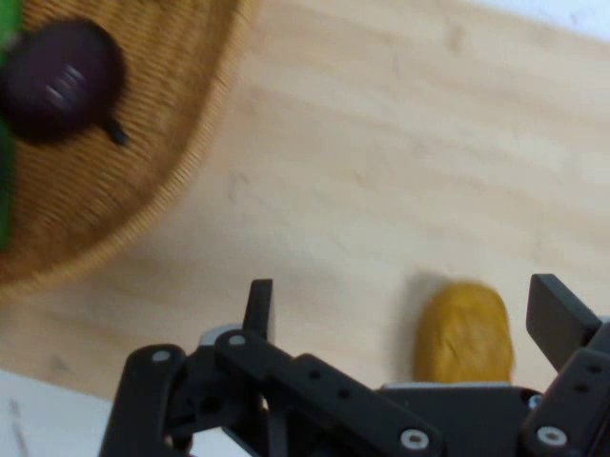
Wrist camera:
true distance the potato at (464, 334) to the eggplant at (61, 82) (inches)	11.0
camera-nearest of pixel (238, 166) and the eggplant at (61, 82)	eggplant at (61, 82)
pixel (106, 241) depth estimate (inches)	12.8
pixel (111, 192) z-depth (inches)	15.3
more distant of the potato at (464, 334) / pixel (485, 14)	pixel (485, 14)
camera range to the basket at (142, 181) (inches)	15.4
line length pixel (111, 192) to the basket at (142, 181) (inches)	0.8
